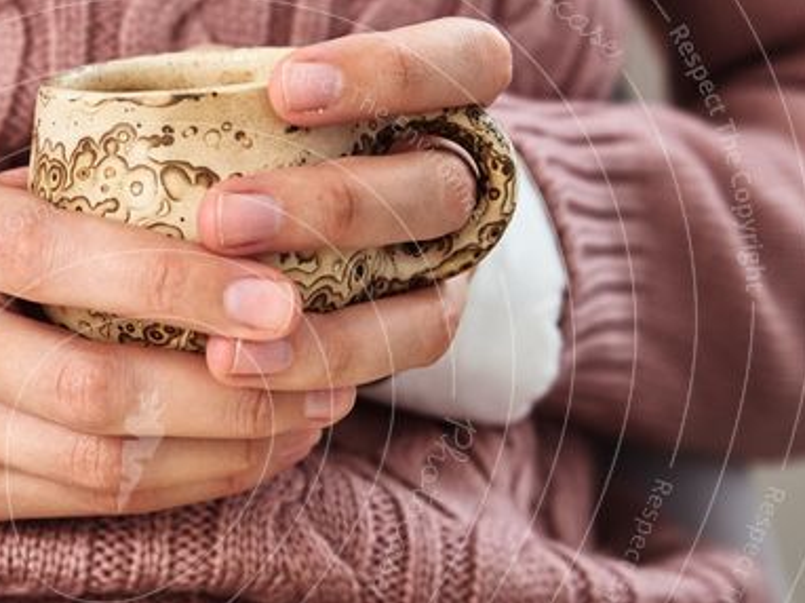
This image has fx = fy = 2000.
[request] How far does the camera sit from the ceramic cup? A rough figure will do.
[reply] That's 43 cm.
[request] I need the width of the ceramic cup. A rough figure will do.
[reply] Probably around 7 cm.
[request] Along whichever side is longest, how long is the ceramic cup? A rough figure will do.
[reply] Somewhere around 10 cm.
